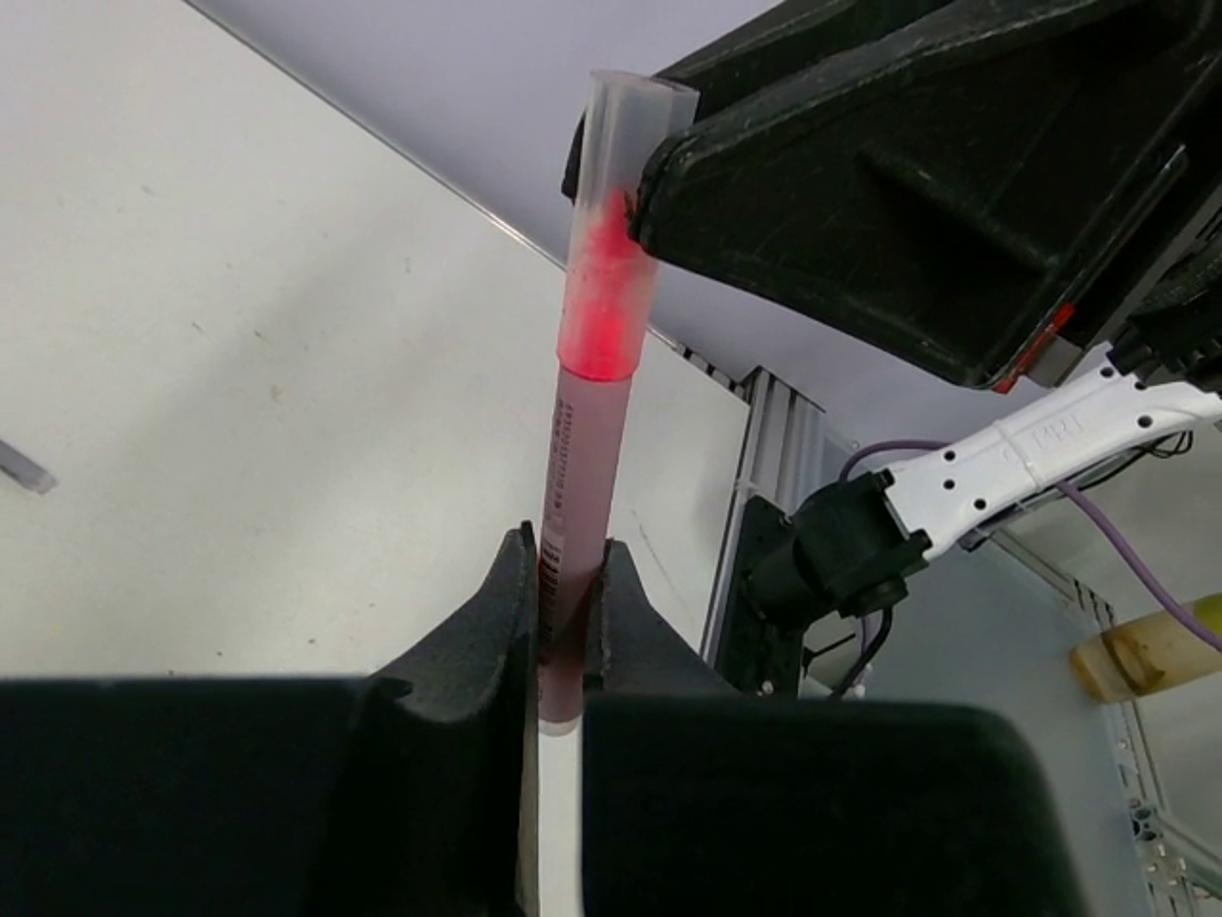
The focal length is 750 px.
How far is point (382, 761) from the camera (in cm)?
3.6
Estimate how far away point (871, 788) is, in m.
0.032
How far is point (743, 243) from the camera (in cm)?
10.4
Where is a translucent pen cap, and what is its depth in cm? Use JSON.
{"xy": [634, 113], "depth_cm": 9.2}
